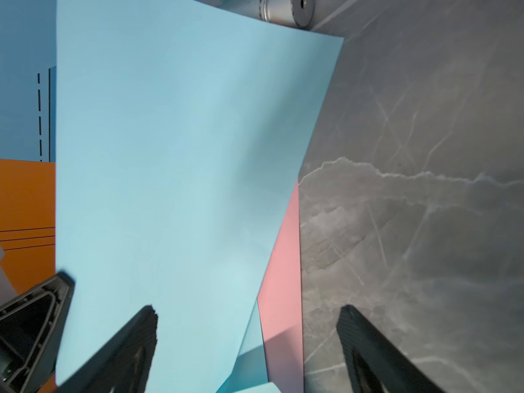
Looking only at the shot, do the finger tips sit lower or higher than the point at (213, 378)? Higher.
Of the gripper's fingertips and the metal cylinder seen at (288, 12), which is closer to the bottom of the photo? The gripper's fingertips.
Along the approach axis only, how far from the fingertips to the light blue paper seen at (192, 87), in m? 0.128m.
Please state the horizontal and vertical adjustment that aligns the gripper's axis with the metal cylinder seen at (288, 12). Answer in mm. 25mm to the right and 121mm up.
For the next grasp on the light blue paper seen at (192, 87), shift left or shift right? Left.
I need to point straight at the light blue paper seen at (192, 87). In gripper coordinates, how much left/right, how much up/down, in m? 0.046m to the left and 0.079m up.
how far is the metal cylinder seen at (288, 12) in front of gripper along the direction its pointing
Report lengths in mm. 115mm.
